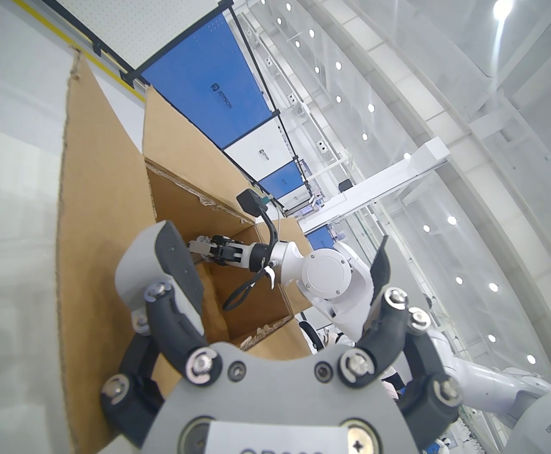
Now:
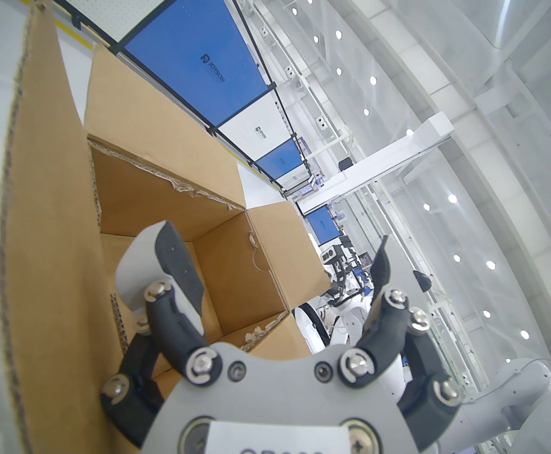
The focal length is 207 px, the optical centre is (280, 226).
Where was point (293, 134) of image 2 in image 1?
[295, 156]
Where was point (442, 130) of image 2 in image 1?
[439, 154]
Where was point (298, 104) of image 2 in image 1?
[300, 129]
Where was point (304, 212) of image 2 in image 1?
[304, 232]
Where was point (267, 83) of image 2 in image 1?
[271, 110]
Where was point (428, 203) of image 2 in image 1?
[428, 225]
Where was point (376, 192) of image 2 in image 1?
[376, 213]
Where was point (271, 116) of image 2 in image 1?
[274, 140]
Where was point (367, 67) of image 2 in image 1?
[365, 95]
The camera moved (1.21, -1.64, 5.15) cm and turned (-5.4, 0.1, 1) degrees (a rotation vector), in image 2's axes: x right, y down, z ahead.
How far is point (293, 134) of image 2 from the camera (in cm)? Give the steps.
Match in image 1: (295, 156)
Lens distortion: small
With the camera's turn undone = (295, 156) rotated by (5.4, -0.1, -1) degrees = (294, 133)
Parallax in x = 294 − 293 = 1 px, too small to triangulate
Depth ≈ 375.3 cm
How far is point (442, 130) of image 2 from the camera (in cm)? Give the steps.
Match in image 1: (439, 154)
Lens distortion: too large to triangulate
Depth ≈ 391.7 cm
